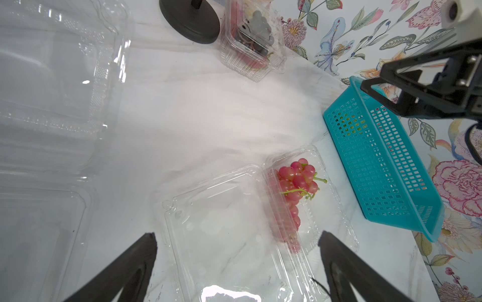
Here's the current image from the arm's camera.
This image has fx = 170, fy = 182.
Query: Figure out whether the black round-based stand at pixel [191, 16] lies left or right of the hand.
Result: left
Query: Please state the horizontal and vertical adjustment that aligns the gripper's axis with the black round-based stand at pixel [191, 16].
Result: left 8.2 centimetres, up 14.5 centimetres
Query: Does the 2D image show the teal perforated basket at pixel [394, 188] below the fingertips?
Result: no
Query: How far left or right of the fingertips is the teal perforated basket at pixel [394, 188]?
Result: right 31.3 centimetres
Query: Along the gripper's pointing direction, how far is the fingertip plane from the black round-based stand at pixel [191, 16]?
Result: 29.5 centimetres
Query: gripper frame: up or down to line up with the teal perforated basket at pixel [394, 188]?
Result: down
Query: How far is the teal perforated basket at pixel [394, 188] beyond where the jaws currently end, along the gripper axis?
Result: 20.5 centimetres
